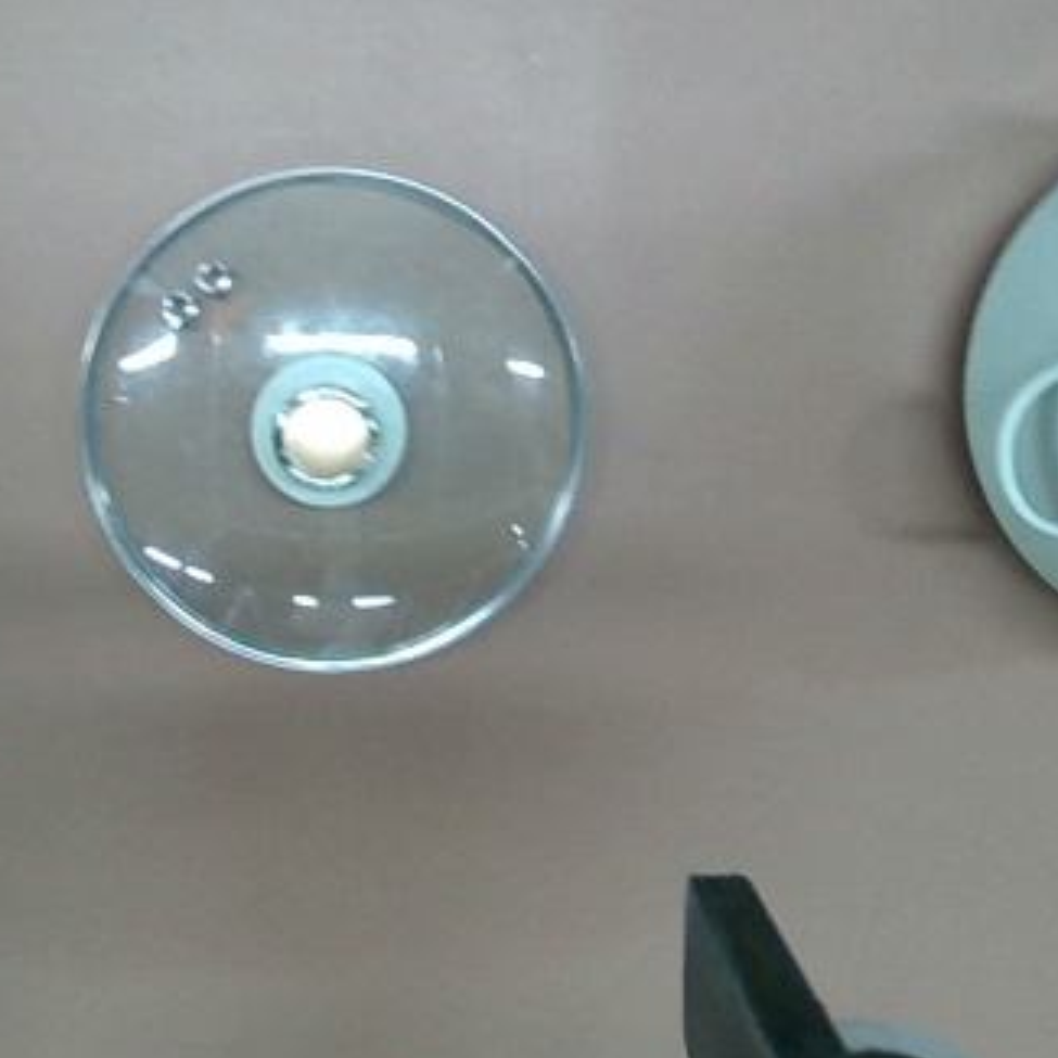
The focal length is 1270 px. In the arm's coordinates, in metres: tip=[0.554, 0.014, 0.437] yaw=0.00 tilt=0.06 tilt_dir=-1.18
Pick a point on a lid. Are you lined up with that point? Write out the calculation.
Lid: pixel (333, 372)
Going straight down, the gripper lands at: (355, 440)
Error right in the picture ≈ -0.010 m
Error up in the picture ≈ 0.029 m
Picture right, in the arm's axes = (cos(yaw), sin(yaw)) = (cos(0.00), sin(0.00)) = (1.000, 0.000)
Picture up, in the arm's axes = (-sin(yaw), cos(yaw)) = (0.000, 1.000)
Move = error right × picture right + error up × picture up = -0.010 × (1.000, 0.000) + 0.029 × (0.000, 1.000) = (-0.010, 0.029) m
Goal = tip + move = (0.554, 0.014) + (-0.010, 0.029) = (0.544, 0.043) m
Distance to move = √((-0.010)² + 0.029²) = 0.031 m
Lined up (within 0.02 m)? 0.031 ≥ 0.02, so no
